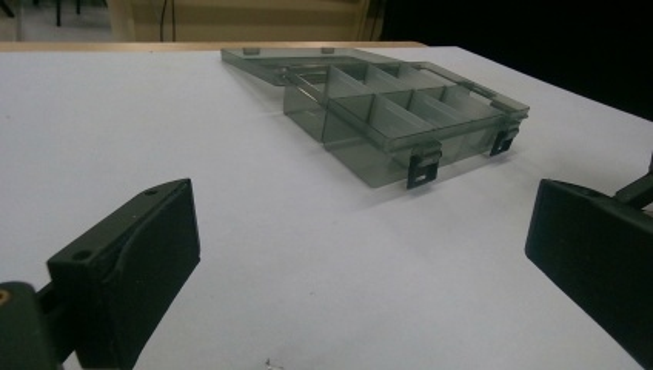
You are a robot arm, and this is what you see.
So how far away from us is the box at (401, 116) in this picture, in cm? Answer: Estimated at 25.3 cm.
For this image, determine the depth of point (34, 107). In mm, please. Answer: 242 mm from the camera.
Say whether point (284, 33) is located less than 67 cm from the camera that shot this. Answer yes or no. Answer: No
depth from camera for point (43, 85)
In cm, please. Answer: Somewhere near 26.8 cm.
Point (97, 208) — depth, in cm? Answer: About 17.5 cm from the camera.
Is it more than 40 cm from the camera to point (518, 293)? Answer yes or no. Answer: No
